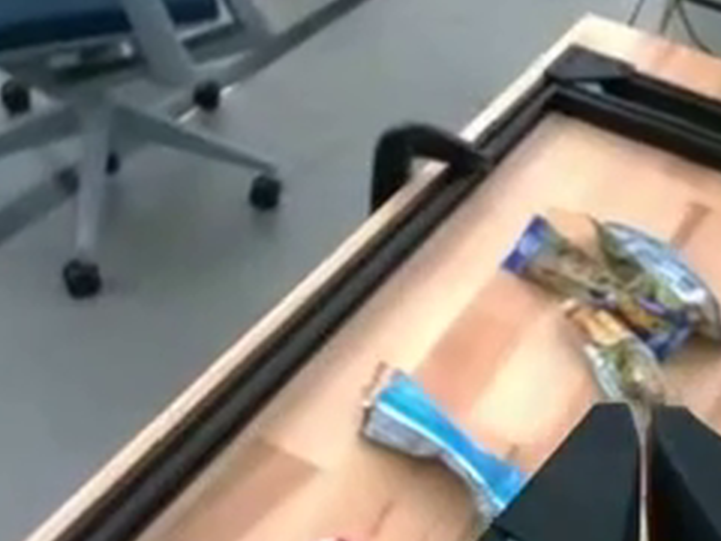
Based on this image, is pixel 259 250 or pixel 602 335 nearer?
pixel 602 335

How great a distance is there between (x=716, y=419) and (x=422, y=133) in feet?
0.925

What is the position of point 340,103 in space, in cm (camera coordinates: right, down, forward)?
(-3.5, -38.6, 231.4)

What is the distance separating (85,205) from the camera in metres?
1.859

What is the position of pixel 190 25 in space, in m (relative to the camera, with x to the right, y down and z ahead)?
(-0.267, -0.400, 1.675)

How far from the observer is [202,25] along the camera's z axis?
169.1 cm

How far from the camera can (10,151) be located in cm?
199.4

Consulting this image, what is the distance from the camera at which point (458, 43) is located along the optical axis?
254.6 centimetres

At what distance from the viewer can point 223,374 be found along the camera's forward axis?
0.544 metres

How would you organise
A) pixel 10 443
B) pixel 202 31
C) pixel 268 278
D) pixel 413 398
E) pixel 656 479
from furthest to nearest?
pixel 268 278 > pixel 202 31 > pixel 10 443 > pixel 413 398 > pixel 656 479

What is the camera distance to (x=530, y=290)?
2.024 feet

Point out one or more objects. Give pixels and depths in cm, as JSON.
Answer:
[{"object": "blue bars", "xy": [440, 434], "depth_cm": 49.5}]

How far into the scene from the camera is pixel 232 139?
86.55 inches

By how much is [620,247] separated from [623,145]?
0.518ft

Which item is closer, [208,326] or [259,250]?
[208,326]

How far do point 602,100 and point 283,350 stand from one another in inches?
14.19

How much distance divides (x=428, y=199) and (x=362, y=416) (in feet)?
0.618

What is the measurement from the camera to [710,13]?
9.287 feet
